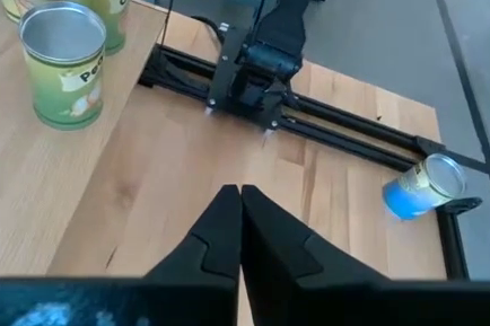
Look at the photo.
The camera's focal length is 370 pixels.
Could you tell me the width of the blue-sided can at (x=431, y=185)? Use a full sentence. Measured across, the blue-sided can at (x=431, y=185) comes to 2.6 inches.
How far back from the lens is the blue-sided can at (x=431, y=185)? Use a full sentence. The blue-sided can at (x=431, y=185) appears at a camera distance of 20.2 inches.
